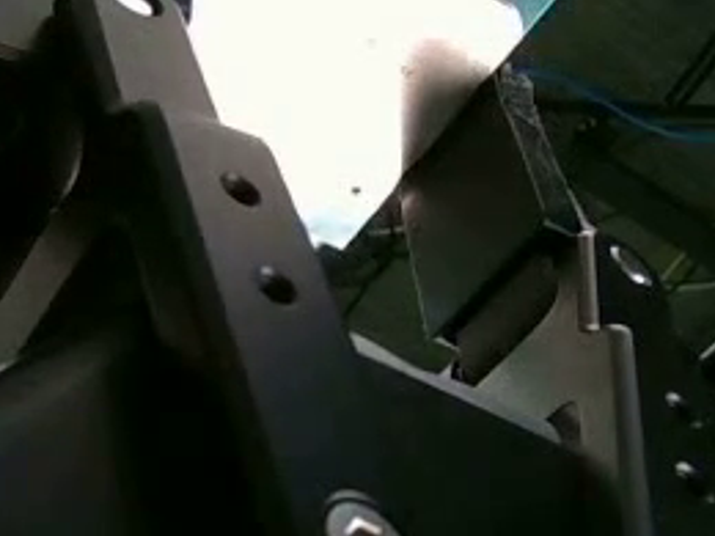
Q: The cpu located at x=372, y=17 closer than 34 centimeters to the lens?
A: yes
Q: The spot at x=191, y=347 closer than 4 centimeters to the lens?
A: no
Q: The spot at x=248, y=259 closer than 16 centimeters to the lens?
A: yes
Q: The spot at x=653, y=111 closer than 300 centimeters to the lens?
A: yes
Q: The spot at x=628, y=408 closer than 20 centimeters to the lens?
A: yes
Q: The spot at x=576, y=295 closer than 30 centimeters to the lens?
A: yes
